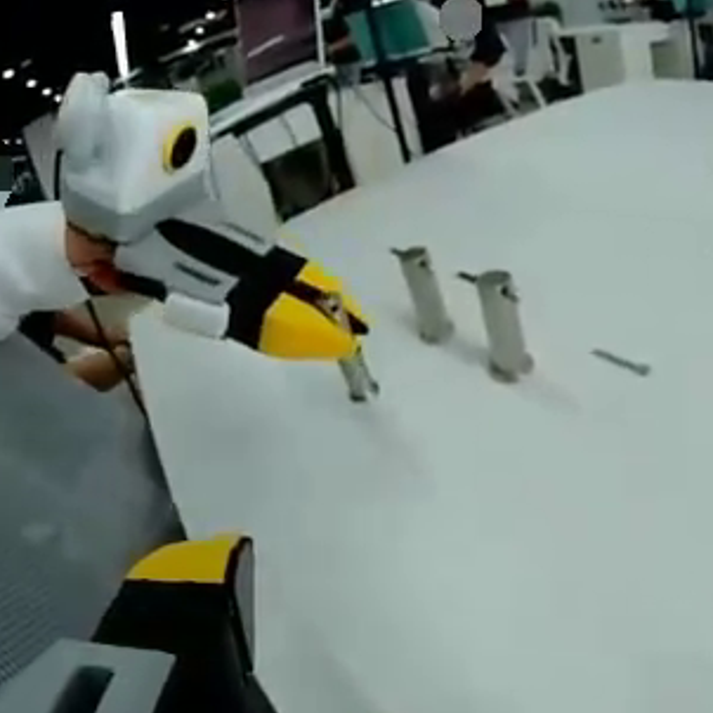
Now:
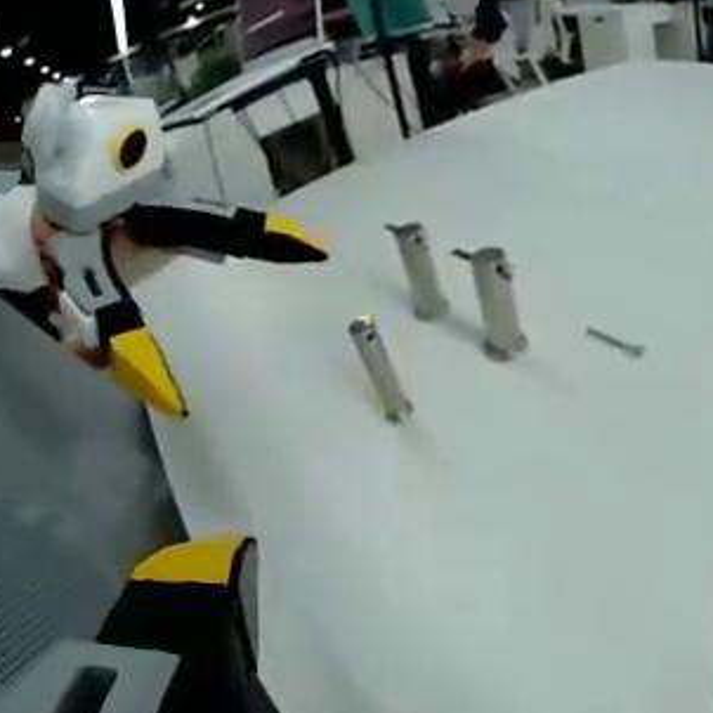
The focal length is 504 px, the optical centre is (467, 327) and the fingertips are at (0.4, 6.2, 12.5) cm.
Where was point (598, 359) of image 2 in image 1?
[604, 378]
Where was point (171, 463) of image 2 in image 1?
[177, 485]
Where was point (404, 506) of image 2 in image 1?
[410, 523]
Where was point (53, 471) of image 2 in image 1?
[58, 490]
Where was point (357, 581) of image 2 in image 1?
[366, 597]
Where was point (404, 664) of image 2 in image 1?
[413, 677]
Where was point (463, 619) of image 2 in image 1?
[472, 633]
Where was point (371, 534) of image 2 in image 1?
[380, 552]
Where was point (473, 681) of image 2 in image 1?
[482, 693]
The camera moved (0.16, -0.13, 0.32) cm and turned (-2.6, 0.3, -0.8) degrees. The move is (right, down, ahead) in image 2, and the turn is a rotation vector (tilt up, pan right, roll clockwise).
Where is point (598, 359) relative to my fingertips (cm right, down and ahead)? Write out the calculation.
In image 1: (604, 378)
Lens distortion: small
With the camera's turn undone = (604, 378) rotated by (2.6, -0.3, 0.8) degrees = (600, 357)
Shift in x = 600 − 598 = 2 px, too small to triangulate
Estimated depth ≈ 28.1 cm
Right of the camera ≈ 7.5 cm
Down from the camera ≈ 1.8 cm
From the fingertips = (right, down, depth) − fingertips = (7.5, 1.8, 28.1) − (0.4, 6.2, 12.5) = (7.1, -4.4, 15.6) cm
Would closing now pinch that exact spot? no
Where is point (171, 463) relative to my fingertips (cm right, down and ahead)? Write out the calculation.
In image 1: (177, 485)
Lens distortion: too large to triangulate
Estimated depth ≈ 27.9 cm
Right of the camera ≈ -19.3 cm
Down from the camera ≈ 8.9 cm
From the fingertips = (right, down, depth) − fingertips = (-19.3, 8.9, 27.9) − (0.4, 6.2, 12.5) = (-19.7, 2.7, 15.4) cm
Would closing now pinch that exact spot? no
